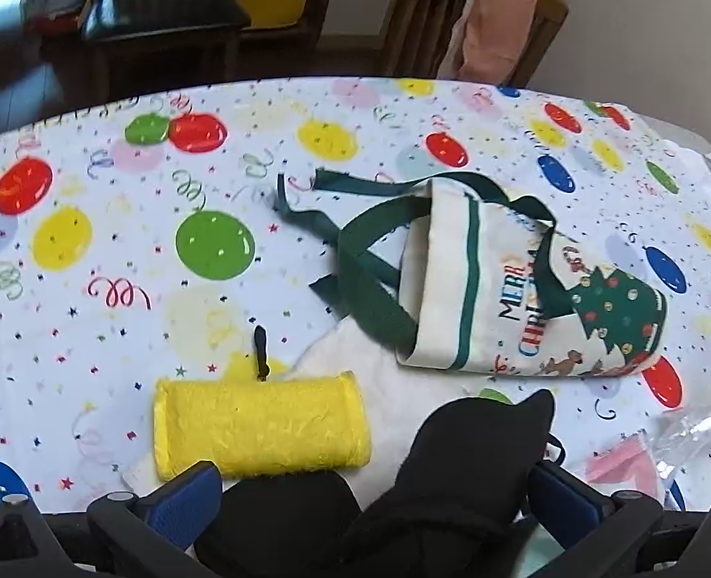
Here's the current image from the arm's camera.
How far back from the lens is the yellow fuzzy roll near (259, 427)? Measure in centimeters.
About 18.1 centimeters.
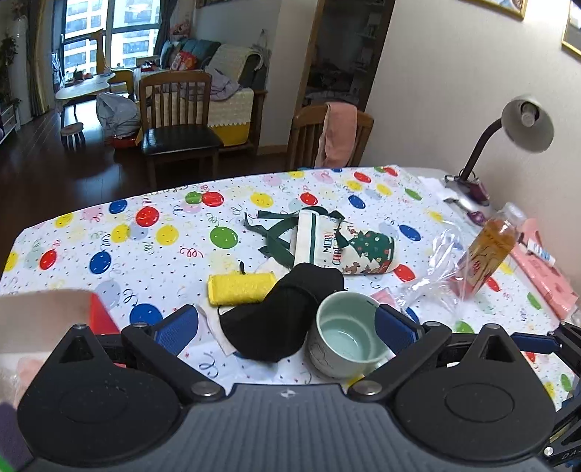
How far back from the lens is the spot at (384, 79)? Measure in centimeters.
About 101.3 centimeters.
